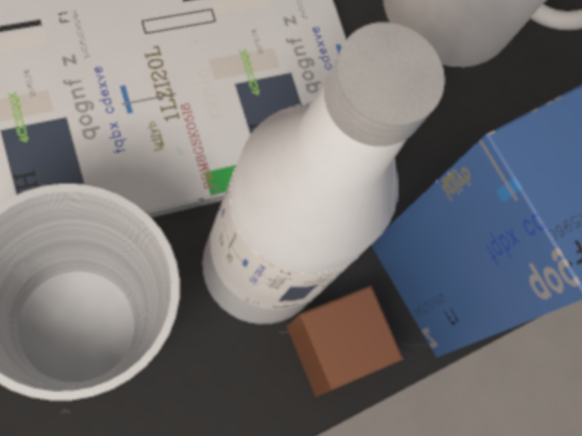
How far is the spot at x=573, y=177 from where the picture was taken in cm? Answer in JSON.
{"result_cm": 32.5}

Report the point-to-point distance between the box seen at x=570, y=198 and the cube seen at x=344, y=340. Measure in cm. Answer in JSON.
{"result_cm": 14.0}

Could you estimate how far the spot at x=145, y=267 is from the camera in cm? Answer in JSON.
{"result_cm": 39.3}

What distance is there between the bottle seen at x=320, y=177 and the cup seen at x=64, y=292 in cm? Answer in JSON.
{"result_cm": 19.5}

Work out how far the spot at x=190, y=186 is from the spot at x=486, y=267. Measure in cm. Answer in JSON.
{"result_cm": 16.1}

What's the depth to the cube seen at x=344, y=340 in cm? Answer in JSON.
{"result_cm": 42.0}

Taking depth into account, what's the distance between the spot at x=560, y=323 and the spot at x=489, y=396 in cm? Answer in JSON.
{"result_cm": 17.9}

Compute the depth of the box seen at x=570, y=198 in camera coordinates. Measure in cm. Answer in JSON.
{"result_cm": 32.3}

